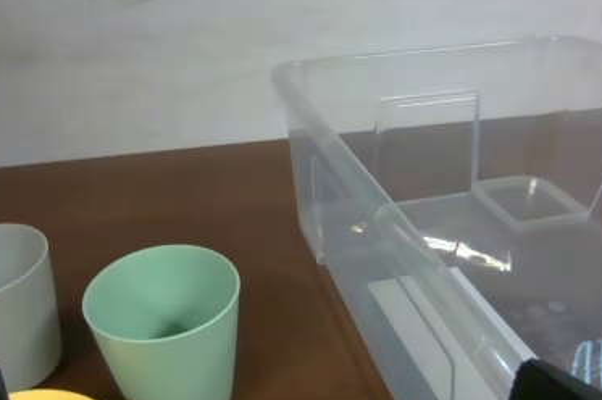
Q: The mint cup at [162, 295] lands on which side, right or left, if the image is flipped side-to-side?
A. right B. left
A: A.
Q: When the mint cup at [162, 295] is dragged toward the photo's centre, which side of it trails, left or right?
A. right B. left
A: B.
